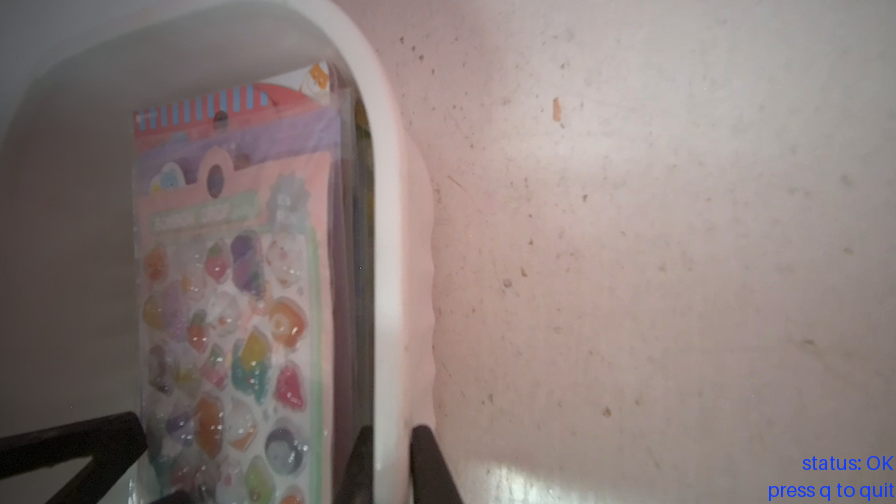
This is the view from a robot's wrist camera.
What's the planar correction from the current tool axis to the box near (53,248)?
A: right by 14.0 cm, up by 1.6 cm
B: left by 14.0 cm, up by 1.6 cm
B
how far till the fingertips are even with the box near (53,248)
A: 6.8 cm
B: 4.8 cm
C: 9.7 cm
A
